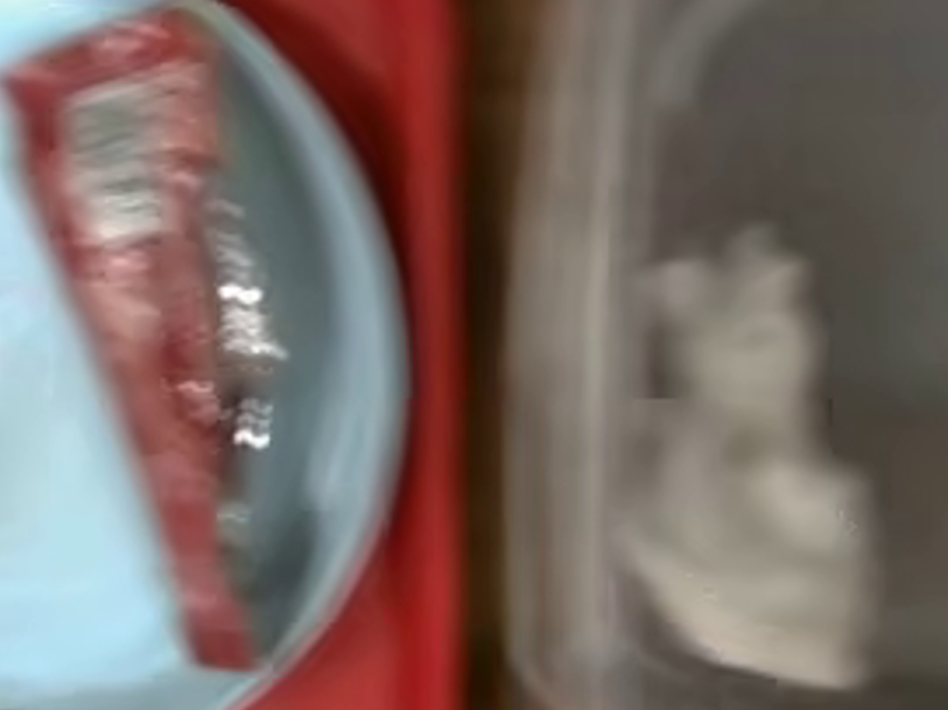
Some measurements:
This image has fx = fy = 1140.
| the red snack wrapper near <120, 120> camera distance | 22.6 centimeters |
